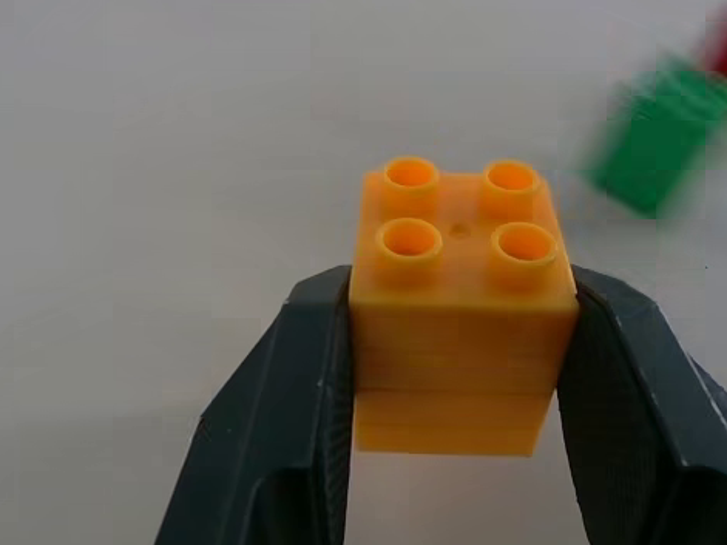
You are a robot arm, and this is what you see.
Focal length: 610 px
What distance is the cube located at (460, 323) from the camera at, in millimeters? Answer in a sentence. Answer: In this image, the depth of the cube located at (460, 323) is roughly 84 millimeters.
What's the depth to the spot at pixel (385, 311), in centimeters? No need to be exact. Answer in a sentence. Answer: Looking through the camera, the spot at pixel (385, 311) is about 8 centimeters away.
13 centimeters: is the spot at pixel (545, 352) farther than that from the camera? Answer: No.
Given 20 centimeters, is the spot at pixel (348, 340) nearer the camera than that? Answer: Yes.
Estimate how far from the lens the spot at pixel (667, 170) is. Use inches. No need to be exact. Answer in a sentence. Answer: Along the camera's viewing axis, the spot at pixel (667, 170) is 7 inches out.
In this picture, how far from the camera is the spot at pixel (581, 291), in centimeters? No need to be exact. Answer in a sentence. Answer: The depth of the spot at pixel (581, 291) is 8 centimeters.
